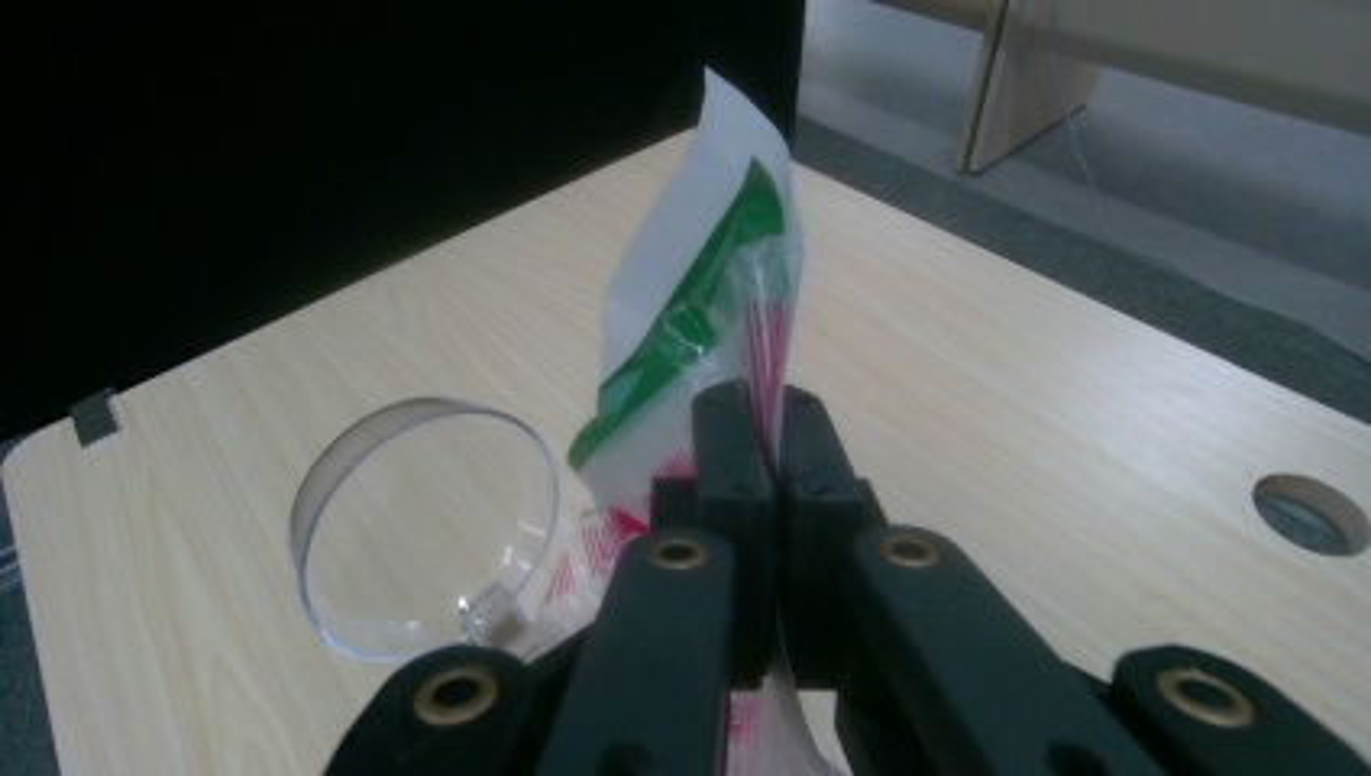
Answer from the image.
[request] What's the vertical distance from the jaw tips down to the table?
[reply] approximately 23.0 centimetres
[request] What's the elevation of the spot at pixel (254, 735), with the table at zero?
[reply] approximately 0.0 centimetres
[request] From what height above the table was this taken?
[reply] approximately 31.6 centimetres
